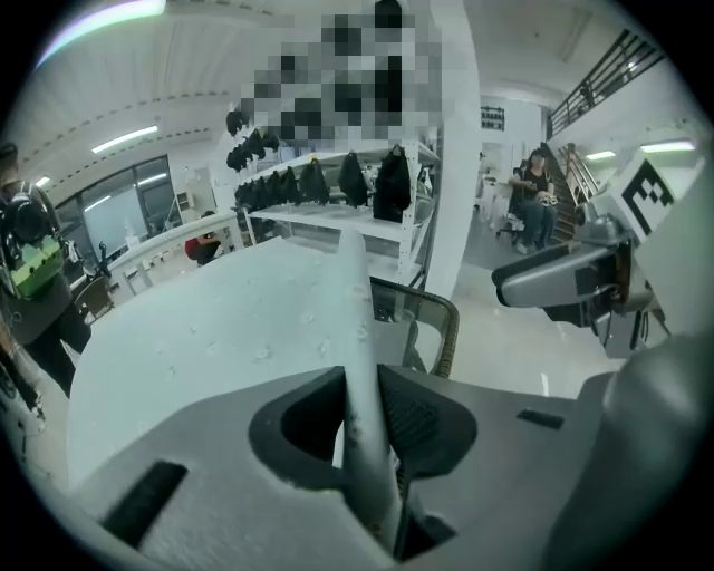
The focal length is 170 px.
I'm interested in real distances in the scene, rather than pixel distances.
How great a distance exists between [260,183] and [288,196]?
46.8cm

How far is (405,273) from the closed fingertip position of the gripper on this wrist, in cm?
80.6

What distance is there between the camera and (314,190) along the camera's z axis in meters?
0.862

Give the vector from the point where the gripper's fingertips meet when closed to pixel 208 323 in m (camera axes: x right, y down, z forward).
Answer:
(-0.236, 0.008, 0.094)

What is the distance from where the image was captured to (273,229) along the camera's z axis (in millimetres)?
2510

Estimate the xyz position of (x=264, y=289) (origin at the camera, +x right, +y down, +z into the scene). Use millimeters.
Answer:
(-164, 10, 278)

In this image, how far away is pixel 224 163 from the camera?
121.36 inches

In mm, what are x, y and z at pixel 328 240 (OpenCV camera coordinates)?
(-358, -545, 2047)

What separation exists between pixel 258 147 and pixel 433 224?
1492mm

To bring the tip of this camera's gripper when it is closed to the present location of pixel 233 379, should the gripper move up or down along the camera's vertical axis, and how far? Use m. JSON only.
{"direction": "down", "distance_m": 0.053}

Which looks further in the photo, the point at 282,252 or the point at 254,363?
the point at 282,252

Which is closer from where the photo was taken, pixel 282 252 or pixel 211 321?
pixel 211 321

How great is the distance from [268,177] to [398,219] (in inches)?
44.15

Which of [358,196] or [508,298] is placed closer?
[508,298]

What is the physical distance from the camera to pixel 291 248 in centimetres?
47.7

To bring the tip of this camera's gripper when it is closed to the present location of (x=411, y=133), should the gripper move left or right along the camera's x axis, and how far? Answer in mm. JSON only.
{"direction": "right", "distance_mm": 205}

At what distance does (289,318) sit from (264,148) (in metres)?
1.534

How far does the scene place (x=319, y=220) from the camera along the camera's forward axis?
1.060 m

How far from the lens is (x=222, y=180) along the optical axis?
318.3cm

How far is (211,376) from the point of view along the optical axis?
0.479 ft

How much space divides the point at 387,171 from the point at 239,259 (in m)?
0.600

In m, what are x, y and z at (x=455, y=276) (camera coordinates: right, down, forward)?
(0.744, -0.059, 1.165)

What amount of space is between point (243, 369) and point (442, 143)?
4.363 ft

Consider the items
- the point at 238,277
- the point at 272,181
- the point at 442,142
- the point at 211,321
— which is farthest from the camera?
the point at 272,181

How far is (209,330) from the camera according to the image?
0.636 ft

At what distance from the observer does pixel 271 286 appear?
0.942 feet

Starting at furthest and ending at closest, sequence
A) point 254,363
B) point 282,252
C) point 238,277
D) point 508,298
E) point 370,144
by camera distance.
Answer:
point 370,144 → point 282,252 → point 238,277 → point 254,363 → point 508,298
